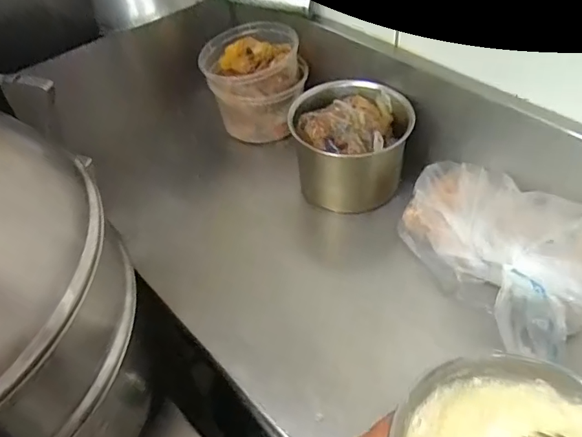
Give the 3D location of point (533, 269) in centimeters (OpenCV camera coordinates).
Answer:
(23.3, 4.9, 47.7)

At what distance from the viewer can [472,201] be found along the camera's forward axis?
56.7 centimetres

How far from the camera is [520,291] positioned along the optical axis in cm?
48.8

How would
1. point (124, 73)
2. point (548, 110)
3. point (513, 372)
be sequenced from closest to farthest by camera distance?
point (513, 372)
point (548, 110)
point (124, 73)

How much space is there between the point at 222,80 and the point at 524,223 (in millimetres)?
450

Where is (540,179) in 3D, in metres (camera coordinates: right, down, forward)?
(0.291, -0.046, 0.579)

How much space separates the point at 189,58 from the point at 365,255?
0.44 meters

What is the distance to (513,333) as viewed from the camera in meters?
0.50

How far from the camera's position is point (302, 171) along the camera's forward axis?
0.68 meters

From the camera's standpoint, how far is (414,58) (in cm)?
63.7

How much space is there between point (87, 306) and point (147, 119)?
16.88 inches

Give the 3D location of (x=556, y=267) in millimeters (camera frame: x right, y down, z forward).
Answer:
(250, 47, 468)

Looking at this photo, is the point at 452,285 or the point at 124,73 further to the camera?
the point at 124,73

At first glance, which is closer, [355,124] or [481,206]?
[481,206]

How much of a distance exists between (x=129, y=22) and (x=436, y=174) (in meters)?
0.47

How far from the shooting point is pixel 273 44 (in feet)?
2.34

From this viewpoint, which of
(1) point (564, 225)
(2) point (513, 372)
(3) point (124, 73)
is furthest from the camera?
(3) point (124, 73)

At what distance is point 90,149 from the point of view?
2.582 feet

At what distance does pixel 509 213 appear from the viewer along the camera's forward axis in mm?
527

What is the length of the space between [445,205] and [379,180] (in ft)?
0.34

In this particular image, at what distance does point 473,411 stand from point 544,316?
121 mm

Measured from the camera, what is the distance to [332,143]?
1.974ft
